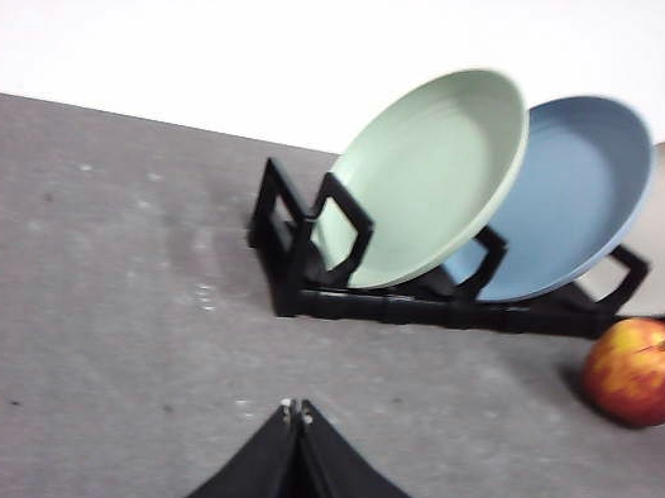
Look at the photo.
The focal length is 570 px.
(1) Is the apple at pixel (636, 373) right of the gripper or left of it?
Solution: Right.
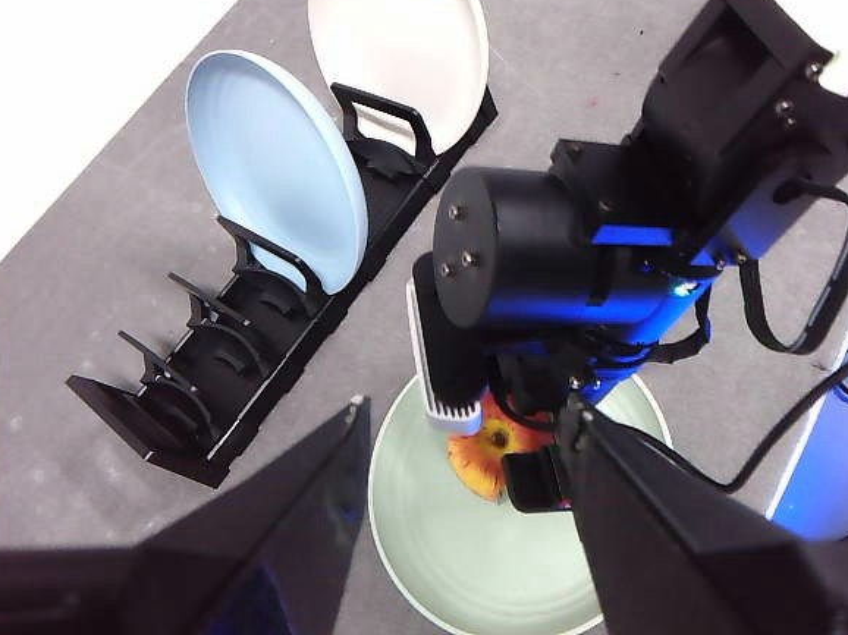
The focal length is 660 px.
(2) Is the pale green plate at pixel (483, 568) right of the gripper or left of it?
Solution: Right.
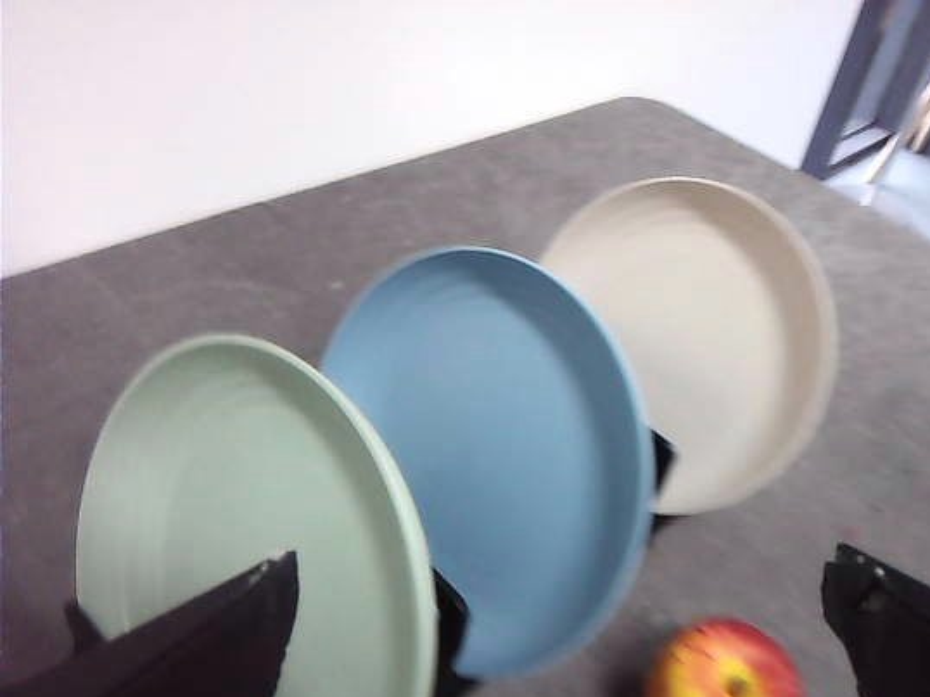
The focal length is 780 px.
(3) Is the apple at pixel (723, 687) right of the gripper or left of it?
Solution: Right.
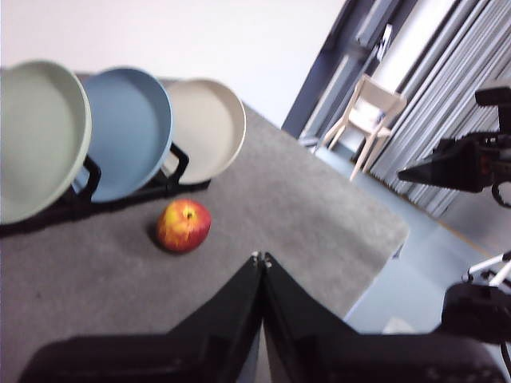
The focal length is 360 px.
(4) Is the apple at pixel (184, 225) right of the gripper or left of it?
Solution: Left.
